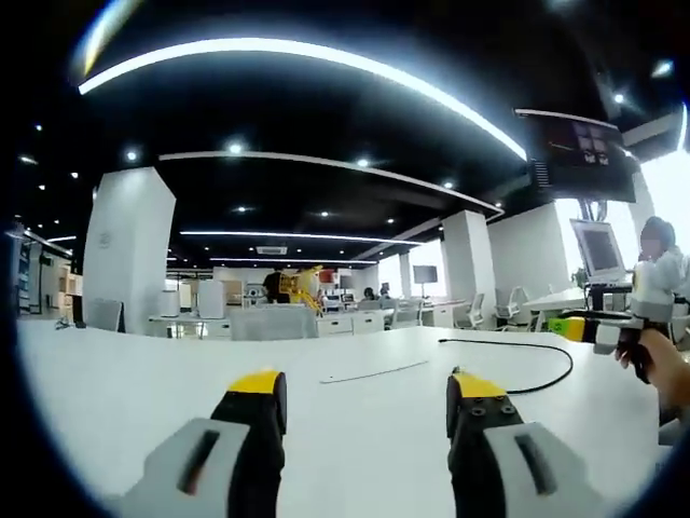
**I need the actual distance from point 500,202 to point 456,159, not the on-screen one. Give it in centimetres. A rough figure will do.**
192 centimeters

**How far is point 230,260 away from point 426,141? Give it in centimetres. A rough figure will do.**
506 centimeters

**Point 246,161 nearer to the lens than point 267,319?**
no

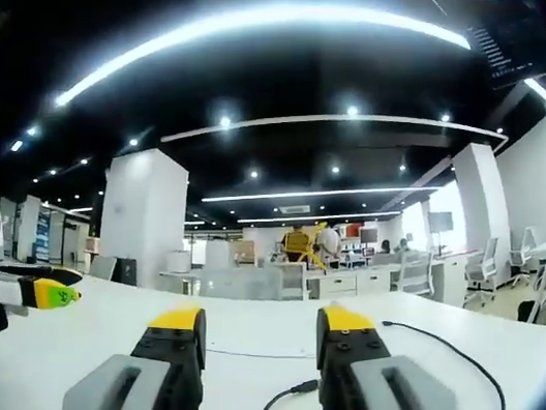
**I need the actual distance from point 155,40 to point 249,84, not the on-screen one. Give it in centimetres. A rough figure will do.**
131 centimeters

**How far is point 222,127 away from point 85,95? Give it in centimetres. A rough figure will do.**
211 centimeters

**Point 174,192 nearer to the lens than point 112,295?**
no

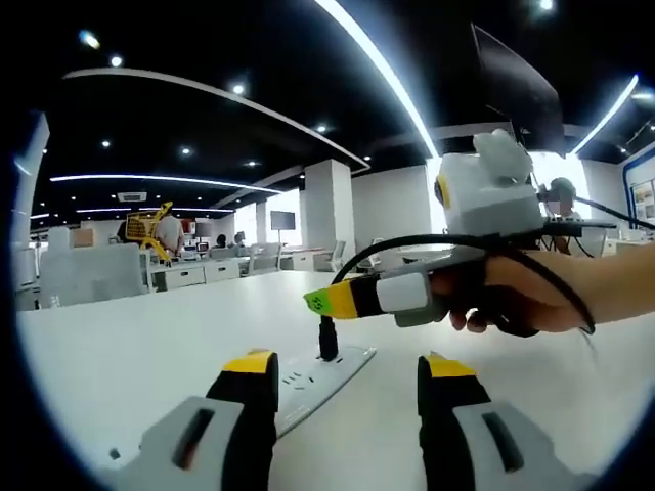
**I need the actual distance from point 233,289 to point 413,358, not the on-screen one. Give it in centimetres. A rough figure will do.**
51 centimeters

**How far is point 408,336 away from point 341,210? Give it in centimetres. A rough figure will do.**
416 centimeters

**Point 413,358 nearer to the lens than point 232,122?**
yes

